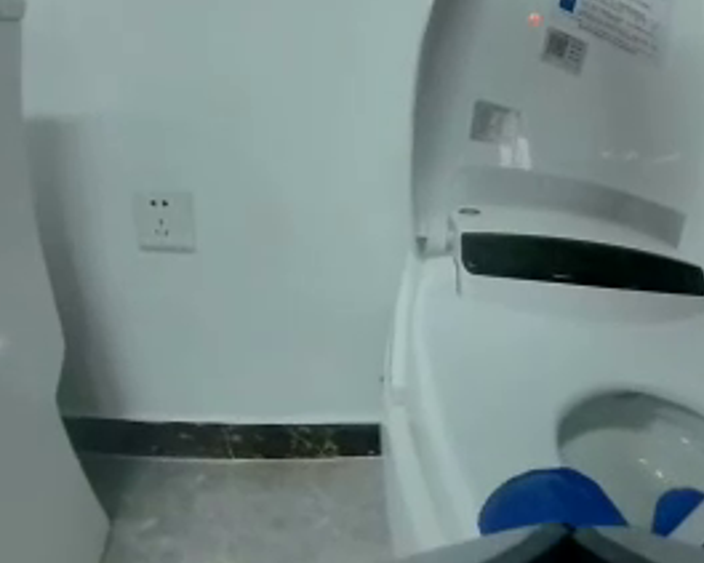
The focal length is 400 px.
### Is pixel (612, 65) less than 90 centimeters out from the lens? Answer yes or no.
yes

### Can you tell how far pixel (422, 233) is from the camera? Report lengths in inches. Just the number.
15.4

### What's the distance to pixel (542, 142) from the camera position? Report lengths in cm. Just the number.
38.6

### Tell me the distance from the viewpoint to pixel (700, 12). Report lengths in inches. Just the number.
12.8

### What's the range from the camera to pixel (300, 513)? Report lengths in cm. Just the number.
68.1

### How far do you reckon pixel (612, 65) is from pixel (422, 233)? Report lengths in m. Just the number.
0.286

